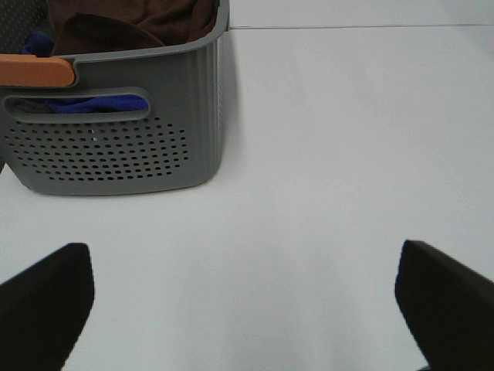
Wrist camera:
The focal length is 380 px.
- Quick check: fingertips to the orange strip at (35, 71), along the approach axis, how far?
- around 20.0 centimeters
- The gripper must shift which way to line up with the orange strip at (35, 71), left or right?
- left
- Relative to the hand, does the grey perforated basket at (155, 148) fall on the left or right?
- left
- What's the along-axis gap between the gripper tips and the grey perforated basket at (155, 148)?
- around 26.8 centimeters
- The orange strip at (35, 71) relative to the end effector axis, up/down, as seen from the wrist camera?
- up: 3.8 centimeters
